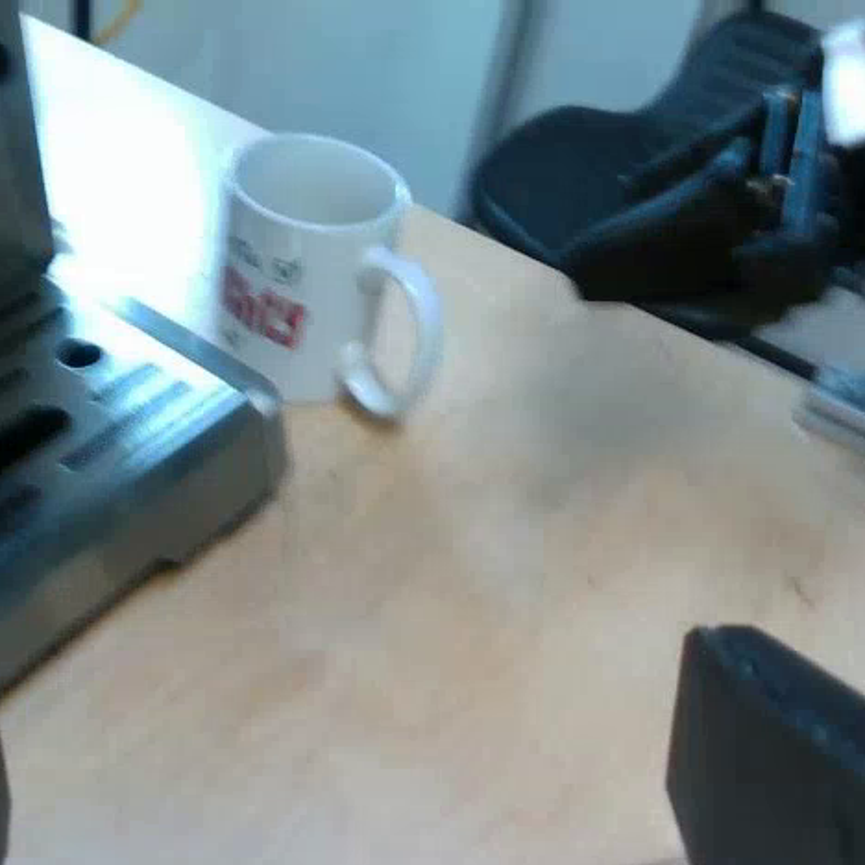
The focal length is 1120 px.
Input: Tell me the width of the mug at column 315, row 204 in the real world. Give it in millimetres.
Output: 91
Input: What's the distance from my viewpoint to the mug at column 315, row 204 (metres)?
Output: 0.533
